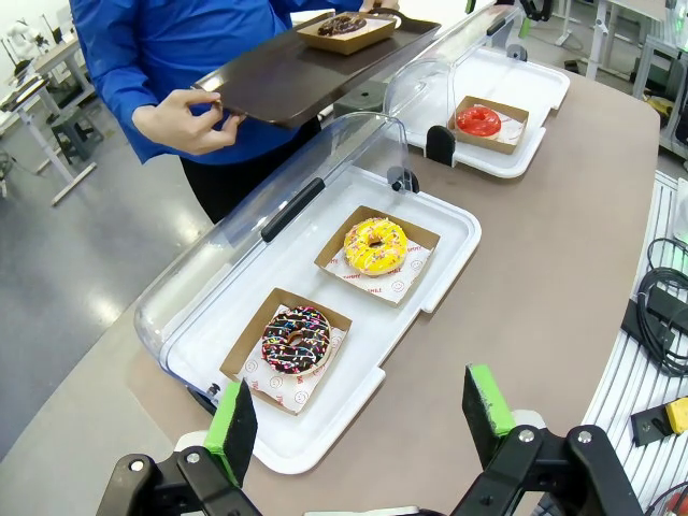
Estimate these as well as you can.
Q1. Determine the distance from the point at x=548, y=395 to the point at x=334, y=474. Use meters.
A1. About 0.286 m.

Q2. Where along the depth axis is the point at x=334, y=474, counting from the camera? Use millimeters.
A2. Around 422 mm.

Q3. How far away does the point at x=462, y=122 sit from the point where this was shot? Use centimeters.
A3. It's roughly 68.8 cm from the lens.

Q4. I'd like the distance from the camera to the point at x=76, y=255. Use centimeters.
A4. Approximately 208.1 cm.

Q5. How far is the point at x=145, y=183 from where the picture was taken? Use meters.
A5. Roughly 2.346 m from the viewpoint.

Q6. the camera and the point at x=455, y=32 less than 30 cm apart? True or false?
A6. False.

